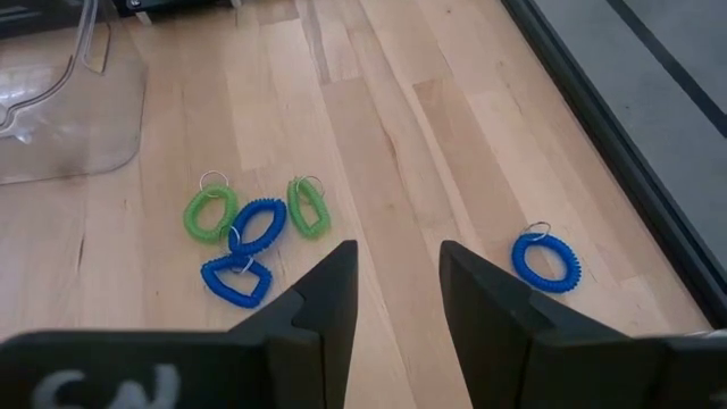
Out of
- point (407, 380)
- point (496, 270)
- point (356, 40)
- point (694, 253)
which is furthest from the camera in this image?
point (356, 40)

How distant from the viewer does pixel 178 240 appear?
12.62 inches

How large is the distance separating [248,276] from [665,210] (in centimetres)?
36.2

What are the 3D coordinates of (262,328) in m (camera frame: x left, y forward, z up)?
(0.016, 0.060, -0.020)

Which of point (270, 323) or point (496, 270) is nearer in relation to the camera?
point (270, 323)

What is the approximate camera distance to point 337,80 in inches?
15.88

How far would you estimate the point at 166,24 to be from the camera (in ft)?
1.443

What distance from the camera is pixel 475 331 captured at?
3.17 inches

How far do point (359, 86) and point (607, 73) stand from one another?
1670 mm

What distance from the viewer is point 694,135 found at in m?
1.454

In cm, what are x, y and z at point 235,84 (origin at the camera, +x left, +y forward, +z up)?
(13.7, 39.9, 13.1)

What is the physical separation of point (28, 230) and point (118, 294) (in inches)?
4.38

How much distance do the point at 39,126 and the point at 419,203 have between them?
31.6 cm

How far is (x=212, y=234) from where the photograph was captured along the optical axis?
318 mm

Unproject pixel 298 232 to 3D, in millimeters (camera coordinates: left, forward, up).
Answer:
(56, 325, -23)

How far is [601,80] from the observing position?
1581 mm

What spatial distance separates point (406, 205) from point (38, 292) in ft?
1.034

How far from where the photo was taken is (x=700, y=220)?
1.260 metres

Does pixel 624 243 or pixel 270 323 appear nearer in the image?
pixel 270 323

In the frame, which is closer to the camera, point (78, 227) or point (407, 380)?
point (407, 380)

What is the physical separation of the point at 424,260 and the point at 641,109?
1.685 metres

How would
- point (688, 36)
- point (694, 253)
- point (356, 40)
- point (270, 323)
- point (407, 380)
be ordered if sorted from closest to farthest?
point (270, 323)
point (407, 380)
point (694, 253)
point (356, 40)
point (688, 36)

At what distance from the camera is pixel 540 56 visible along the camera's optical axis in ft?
1.379
